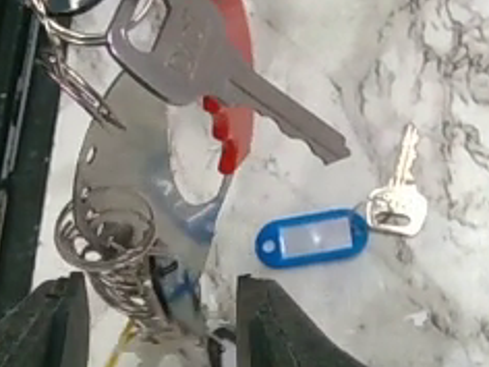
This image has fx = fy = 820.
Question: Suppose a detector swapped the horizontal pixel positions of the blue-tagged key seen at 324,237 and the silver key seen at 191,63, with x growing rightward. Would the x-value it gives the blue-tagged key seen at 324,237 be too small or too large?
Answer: Too small

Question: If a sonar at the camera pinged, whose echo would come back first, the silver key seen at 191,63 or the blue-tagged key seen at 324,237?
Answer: The silver key

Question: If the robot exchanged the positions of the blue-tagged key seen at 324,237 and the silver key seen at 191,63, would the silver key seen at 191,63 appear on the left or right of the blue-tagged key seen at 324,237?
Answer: Right

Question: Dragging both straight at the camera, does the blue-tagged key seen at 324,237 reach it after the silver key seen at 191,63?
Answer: Yes

